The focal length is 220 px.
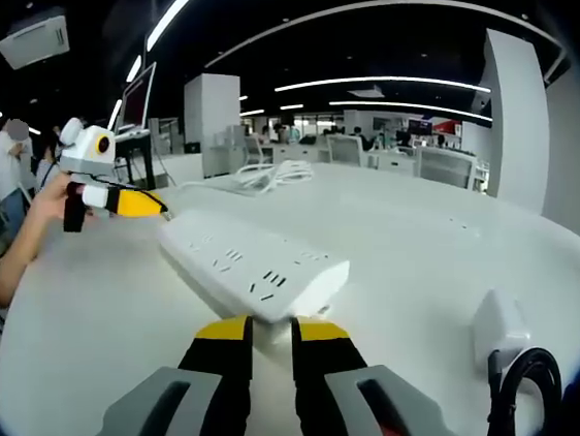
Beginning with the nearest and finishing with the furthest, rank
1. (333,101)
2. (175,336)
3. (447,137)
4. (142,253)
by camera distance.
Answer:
(175,336)
(142,253)
(447,137)
(333,101)

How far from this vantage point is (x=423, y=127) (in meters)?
4.059

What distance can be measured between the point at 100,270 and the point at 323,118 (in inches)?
220.15

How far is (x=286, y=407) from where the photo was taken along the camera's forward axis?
8.4 centimetres

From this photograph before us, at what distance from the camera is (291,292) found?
13.8 cm

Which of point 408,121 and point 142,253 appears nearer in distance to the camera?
point 142,253

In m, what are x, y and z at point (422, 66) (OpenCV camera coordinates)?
(2.513, -2.786, 2.767)

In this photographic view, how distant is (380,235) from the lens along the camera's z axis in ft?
0.923

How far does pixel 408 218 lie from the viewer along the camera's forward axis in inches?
13.41

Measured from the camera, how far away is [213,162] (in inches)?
166.87

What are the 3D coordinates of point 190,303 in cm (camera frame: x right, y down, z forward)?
(-8.1, 7.0, 15.8)

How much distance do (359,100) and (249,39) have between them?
9.910 feet

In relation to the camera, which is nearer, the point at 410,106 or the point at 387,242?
the point at 387,242

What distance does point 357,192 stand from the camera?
49.6 centimetres

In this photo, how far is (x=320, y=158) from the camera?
2651 mm

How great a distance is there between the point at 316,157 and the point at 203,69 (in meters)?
3.512

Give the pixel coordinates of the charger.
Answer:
(498, 328)

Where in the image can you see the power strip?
(254,266)

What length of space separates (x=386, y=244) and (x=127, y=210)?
304 mm
